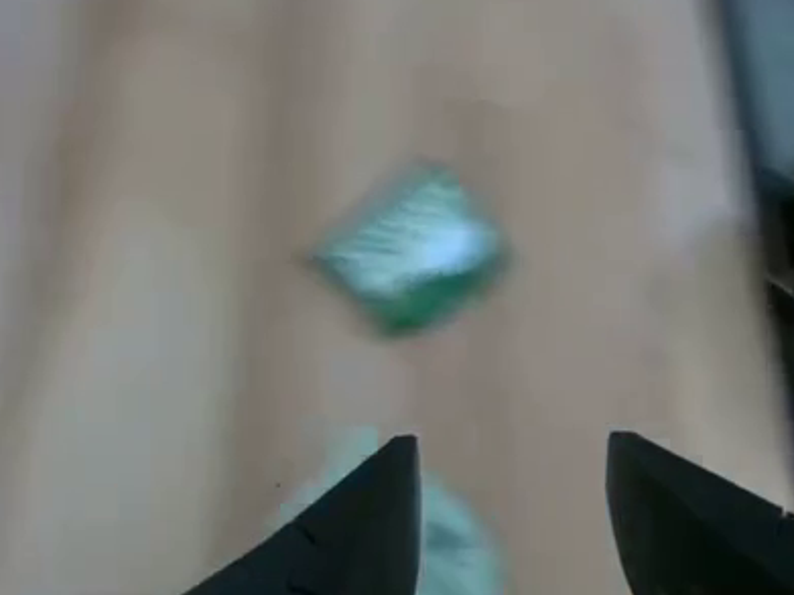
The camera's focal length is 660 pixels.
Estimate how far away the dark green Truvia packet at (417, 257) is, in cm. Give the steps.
Real span ≈ 4.0 cm
Endpoints: (371, 202), (459, 307)
Span in the image = √((459 − 371)² + (307 − 202)²) = 137 px
Depth = focal length × real span ÷ span in the image = 660 × 4.0 ÷ 137 = 19.3 cm
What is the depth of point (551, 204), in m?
0.22
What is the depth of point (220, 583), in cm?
6.1
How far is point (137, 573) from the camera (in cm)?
14.1
